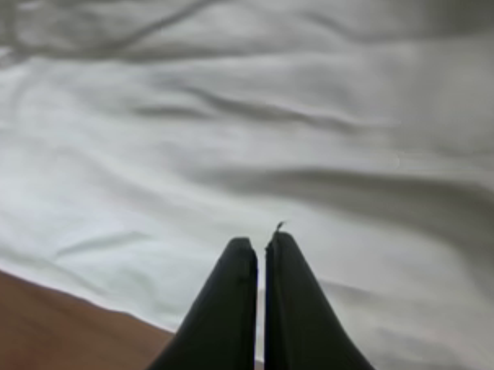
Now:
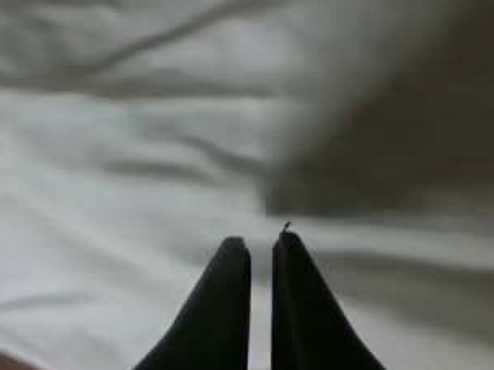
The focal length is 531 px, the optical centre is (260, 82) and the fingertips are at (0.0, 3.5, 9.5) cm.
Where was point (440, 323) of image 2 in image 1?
[377, 220]
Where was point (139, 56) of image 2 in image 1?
[154, 33]
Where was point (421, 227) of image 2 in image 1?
[357, 146]
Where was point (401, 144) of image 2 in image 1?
[337, 82]
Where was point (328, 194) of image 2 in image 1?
[290, 123]
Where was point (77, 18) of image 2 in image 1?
[112, 10]
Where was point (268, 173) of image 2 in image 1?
[247, 110]
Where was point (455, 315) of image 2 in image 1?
[387, 213]
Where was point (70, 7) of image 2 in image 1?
[107, 3]
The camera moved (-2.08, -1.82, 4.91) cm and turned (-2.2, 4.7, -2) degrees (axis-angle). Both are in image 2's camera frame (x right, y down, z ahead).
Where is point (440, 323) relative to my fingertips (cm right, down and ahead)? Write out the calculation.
Match in image 1: (377, 220)
Lens distortion: small
Corrected for the turn = (377, 220) rotated by (2.2, -4.7, 2) degrees = (327, 200)
Disparity in y = 200 - 323 = -123 px
Pixels from centre = 200 - 82 = 118 px
Depth = (focal length · move down - pixels from centre · move ahead) / disparity = (531 · (-1.82) - 118 · 4.91) / (-123) = (-966.42 - 579.38) / (-123) = -1545.8 / (-123) = 12.6 cm
Right of the camera = (x - centre x) · depth / focal length = (440 - 260) · 12.6 / 531 = 4.3 cm
Down from the camera = (y - centre y) · depth / focal length = (323 - 82) · 12.6 / 531 = 5.7 cm
From the fingertips = (right, down, depth) - fingertips = (4.3, 5.7, 12.6) - (0.0, 3.5, 9.5) = (4.3, 2.2, 3.1) cm
If I closed now, would that point be between the fingertips? no
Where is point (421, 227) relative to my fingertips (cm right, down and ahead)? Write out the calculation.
Match in image 1: (357, 146)
Lens distortion: small
Corrected for the turn = (357, 146) rotated by (2.2, -4.7, 2) degrees = (310, 127)
Disparity in x = 310 - 421 = -111 px
Pixels from centre = 310 - 260 = 50 px
Depth = (focal length · move right - pixels from centre · move ahead) / disparity = (531 · (-2.08) - 50 · 4.91) / (-111) = (-1104.48 - 245.5) / (-111) = -1349.98 / (-111) = 12.2 cm
Right of the camera = (x - centre x) · depth / focal length = (421 - 260) · 12.2 / 531 = 3.7 cm
Down from the camera = (y - centre y) · depth / focal length = (227 - 82) · 12.2 / 531 = 3.3 cm
From the fingertips = (right, down, depth) - fingertips = (3.7, 3.3, 12.2) - (0.0, 3.5, 9.5) = (3.7, -0.2, 2.7) cm
If I closed now, would that point be between the fingertips? no
